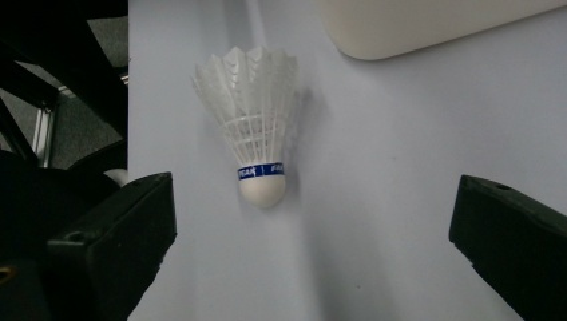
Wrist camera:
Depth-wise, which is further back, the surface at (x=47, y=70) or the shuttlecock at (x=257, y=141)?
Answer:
The surface at (x=47, y=70).
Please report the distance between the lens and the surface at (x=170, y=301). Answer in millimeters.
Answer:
167 mm.
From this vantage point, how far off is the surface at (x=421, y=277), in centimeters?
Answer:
14 cm.
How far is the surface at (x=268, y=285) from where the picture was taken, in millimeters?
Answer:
158 mm.
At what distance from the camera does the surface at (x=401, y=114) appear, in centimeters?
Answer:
18 cm.
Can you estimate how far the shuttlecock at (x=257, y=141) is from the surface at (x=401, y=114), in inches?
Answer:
4 in.
